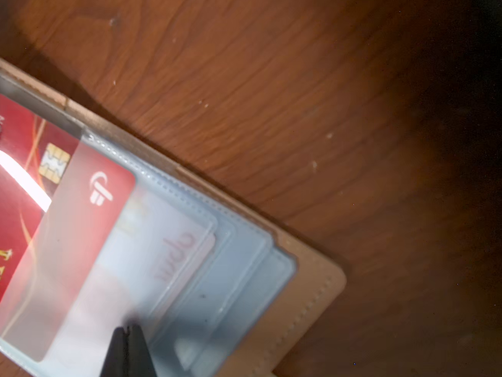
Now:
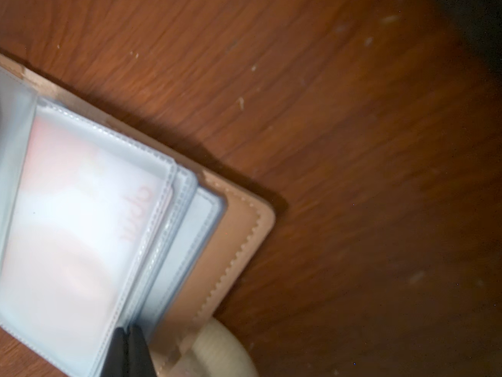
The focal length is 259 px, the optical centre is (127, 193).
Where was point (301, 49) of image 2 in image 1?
[378, 124]
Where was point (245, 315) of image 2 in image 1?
[298, 365]
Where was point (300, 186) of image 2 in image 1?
[365, 250]
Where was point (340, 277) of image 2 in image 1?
[396, 335]
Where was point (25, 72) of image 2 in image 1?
[69, 103]
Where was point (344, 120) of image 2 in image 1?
[413, 194]
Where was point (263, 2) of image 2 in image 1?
[345, 76]
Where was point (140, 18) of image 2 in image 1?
[213, 70]
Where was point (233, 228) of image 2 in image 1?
[299, 285]
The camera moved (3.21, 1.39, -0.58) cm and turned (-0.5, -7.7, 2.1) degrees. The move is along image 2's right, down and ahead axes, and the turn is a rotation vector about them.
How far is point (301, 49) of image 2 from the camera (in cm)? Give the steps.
Same point in image 1: (378, 124)
Lens distortion: small, but non-square pixels can throw off triangulation
Depth by eye ≈ 6.6 cm
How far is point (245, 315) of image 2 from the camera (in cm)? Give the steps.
Same point in image 1: (298, 365)
Lens distortion: small, but non-square pixels can throw off triangulation
Depth by eye ≈ 8.4 cm
